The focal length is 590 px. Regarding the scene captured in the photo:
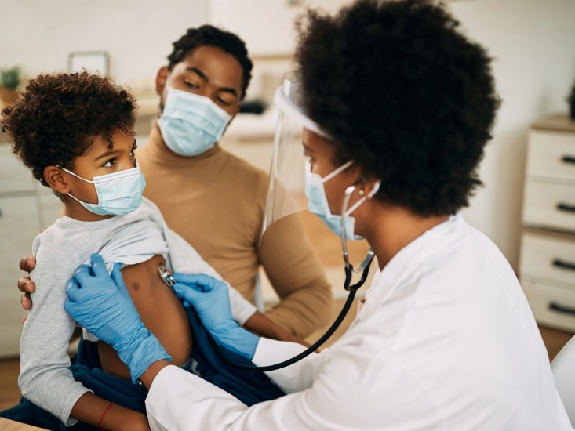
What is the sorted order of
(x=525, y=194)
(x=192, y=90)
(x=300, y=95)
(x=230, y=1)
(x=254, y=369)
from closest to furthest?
(x=300, y=95), (x=254, y=369), (x=192, y=90), (x=525, y=194), (x=230, y=1)

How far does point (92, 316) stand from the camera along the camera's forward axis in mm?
1069

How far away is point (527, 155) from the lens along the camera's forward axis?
9.19 ft

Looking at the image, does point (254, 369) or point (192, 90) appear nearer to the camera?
point (254, 369)

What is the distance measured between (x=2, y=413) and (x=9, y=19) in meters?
2.23

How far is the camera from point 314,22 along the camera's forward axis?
90 cm

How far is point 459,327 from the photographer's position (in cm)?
81

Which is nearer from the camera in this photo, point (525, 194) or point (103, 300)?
point (103, 300)

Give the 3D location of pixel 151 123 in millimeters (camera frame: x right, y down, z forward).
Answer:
(-582, -395, 2502)

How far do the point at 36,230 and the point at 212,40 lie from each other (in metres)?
1.43

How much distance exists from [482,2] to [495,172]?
0.91 m

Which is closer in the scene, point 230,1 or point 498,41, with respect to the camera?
point 498,41

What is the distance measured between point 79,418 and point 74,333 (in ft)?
1.07

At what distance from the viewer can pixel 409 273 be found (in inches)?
33.6

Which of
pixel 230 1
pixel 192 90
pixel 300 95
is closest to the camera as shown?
pixel 300 95

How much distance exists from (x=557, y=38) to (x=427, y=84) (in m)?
2.58

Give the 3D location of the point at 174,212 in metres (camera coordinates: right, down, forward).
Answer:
(-0.30, -0.01, 1.54)

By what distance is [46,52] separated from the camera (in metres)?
2.87

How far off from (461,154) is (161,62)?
2406 mm

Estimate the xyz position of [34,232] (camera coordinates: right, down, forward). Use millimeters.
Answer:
(-1103, 74, 2538)

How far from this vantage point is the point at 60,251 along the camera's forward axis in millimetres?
1137

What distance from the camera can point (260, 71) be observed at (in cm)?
533

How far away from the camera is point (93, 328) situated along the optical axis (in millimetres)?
1085
